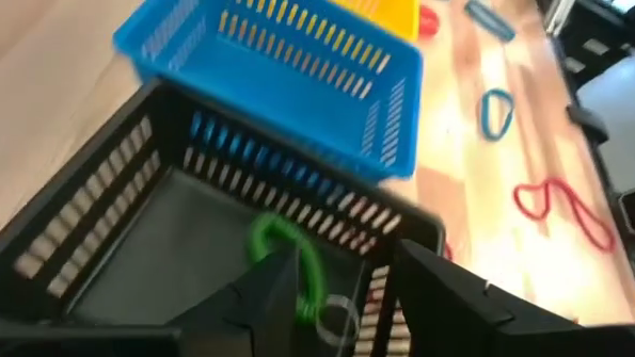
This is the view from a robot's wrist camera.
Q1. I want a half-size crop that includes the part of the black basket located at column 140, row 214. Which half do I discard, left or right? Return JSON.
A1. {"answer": "right"}

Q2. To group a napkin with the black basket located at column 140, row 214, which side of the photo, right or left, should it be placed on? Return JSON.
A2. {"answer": "left"}

